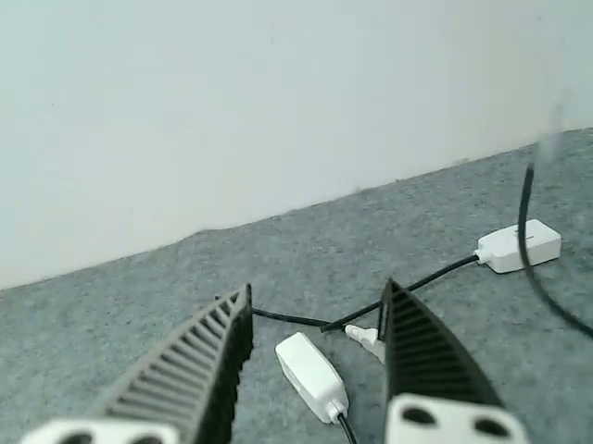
Measured from the camera, pixel (447, 92) is forty-four centimetres away.
Between pixel (542, 53) and pixel (334, 376), the one that lies farther from the camera is pixel (542, 53).
In the real scene, pixel (375, 361) and pixel (546, 39) are separated by thirty-eight centimetres, point to point.
Pixel (546, 39) appears at a camera distance of forty-three centimetres.
